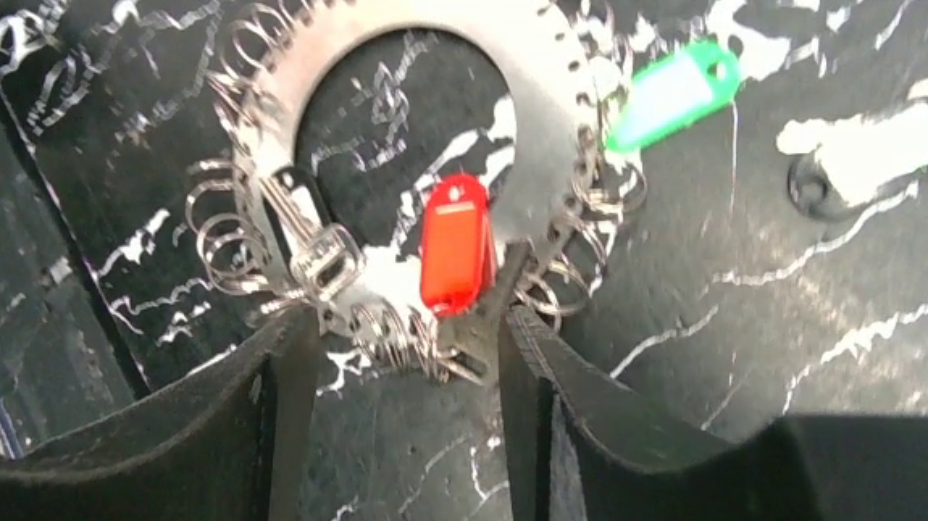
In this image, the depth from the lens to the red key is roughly 22.0 cm.
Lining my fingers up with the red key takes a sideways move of 1.3 cm right.
